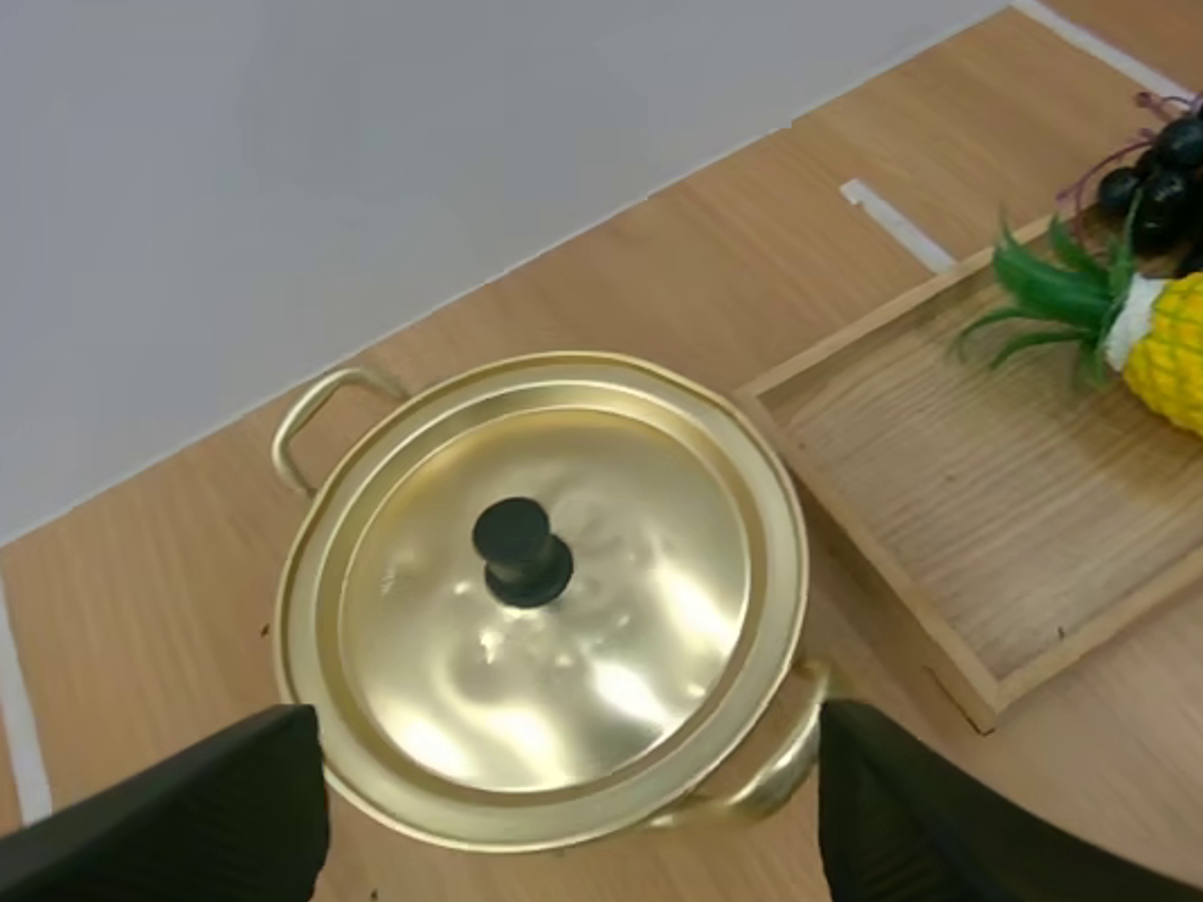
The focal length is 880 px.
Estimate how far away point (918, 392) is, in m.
0.36
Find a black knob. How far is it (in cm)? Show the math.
Position in the image: (529, 563)
Edges: (497, 505), (545, 602)
Size in the image = sqrt((545 - 497)^2 + (602 - 505)^2) = 108 px
Actual size ≈ 3.3 cm
Distance from the camera = focal length * actual size / size in the image = 880 * 3.3 / 108 = 26.9 cm
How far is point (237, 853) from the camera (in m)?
0.10
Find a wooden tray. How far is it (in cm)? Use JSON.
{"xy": [1024, 511], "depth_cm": 33.2}
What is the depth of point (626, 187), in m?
0.44
